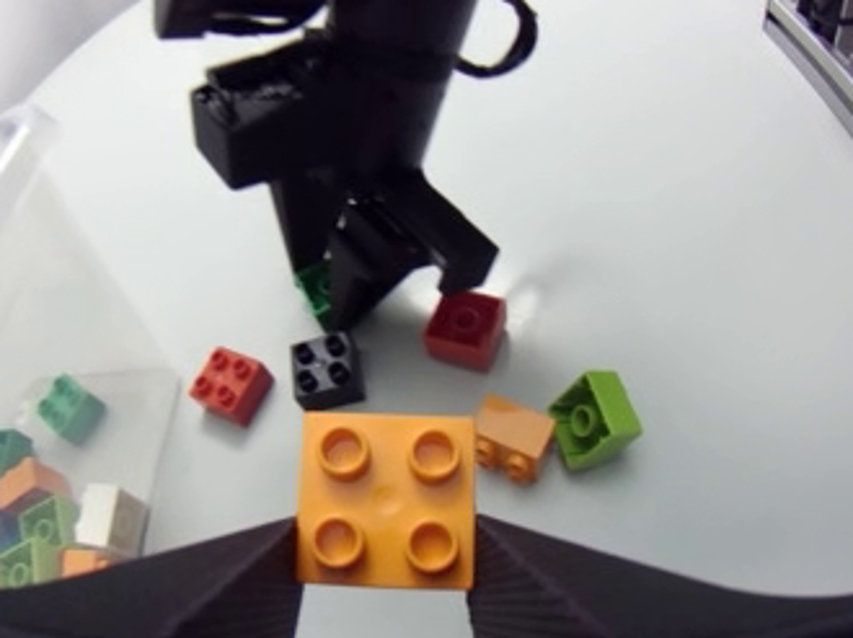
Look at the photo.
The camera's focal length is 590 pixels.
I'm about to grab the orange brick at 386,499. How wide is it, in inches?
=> 1.2 inches
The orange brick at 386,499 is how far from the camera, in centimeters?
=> 9.5 centimeters
